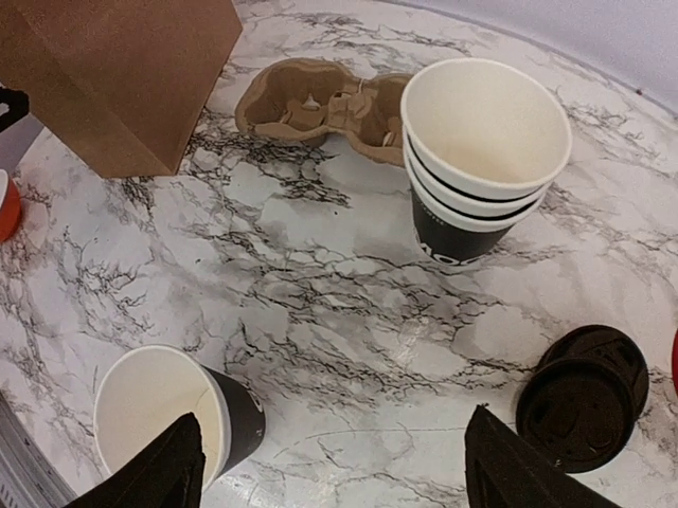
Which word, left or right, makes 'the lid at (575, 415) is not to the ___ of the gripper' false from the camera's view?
right

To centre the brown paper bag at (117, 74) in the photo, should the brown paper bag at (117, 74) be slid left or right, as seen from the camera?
right

